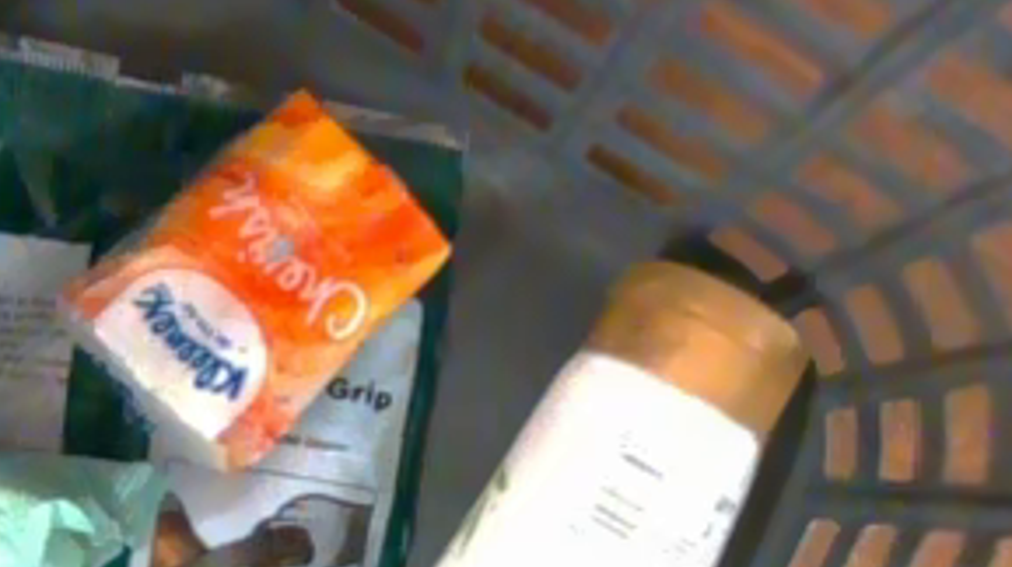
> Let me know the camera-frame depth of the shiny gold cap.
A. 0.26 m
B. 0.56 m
A
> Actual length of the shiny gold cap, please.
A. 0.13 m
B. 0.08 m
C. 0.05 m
C
